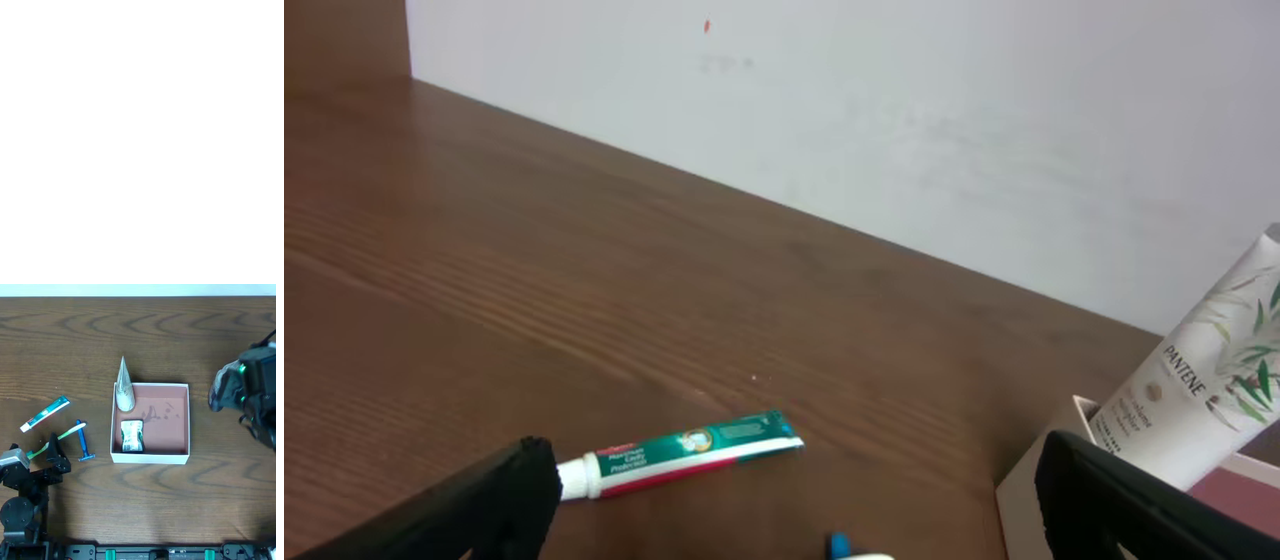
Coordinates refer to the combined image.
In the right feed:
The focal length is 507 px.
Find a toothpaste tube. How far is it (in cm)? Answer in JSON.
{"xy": [682, 452], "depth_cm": 26.7}
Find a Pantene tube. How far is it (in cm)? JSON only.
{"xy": [1202, 390], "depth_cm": 21.7}
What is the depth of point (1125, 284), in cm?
59.2
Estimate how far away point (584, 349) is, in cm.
33.2
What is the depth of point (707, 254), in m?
0.472
